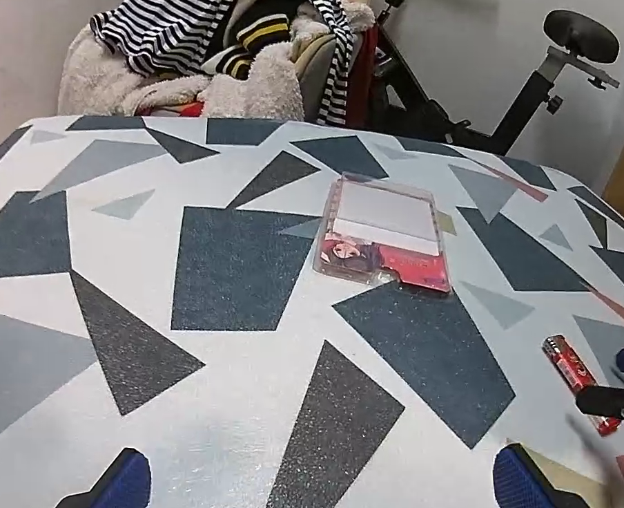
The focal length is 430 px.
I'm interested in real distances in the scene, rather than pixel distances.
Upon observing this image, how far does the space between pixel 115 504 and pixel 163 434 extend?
0.107 m

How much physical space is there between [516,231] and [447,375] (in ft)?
0.828

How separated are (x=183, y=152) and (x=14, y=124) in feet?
2.299

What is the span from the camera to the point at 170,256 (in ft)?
0.967

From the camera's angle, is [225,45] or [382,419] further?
[225,45]

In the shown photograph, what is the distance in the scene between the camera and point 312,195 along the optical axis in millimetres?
402

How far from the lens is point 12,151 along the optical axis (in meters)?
0.413

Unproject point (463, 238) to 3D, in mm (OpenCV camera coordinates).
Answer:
(142, -18, 386)

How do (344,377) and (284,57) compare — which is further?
(284,57)

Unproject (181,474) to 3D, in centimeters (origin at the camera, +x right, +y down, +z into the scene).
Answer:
(-6.0, 9.7, 16.7)

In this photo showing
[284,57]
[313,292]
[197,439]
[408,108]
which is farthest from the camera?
[408,108]

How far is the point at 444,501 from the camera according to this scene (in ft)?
0.566

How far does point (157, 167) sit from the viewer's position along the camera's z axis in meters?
0.413

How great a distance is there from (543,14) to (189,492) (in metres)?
1.445

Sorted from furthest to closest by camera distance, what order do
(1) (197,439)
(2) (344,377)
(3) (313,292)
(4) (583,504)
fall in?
(3) (313,292), (2) (344,377), (1) (197,439), (4) (583,504)

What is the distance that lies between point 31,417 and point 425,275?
27.8 cm

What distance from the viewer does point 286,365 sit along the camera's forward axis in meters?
0.230

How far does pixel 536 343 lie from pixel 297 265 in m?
0.187

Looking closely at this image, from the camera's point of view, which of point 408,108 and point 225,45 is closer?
point 225,45

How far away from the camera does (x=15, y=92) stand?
77.0 centimetres

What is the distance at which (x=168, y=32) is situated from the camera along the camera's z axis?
750mm

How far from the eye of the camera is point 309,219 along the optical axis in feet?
1.196

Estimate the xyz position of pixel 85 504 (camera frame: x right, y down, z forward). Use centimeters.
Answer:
(-5.2, 5.4, 7.3)
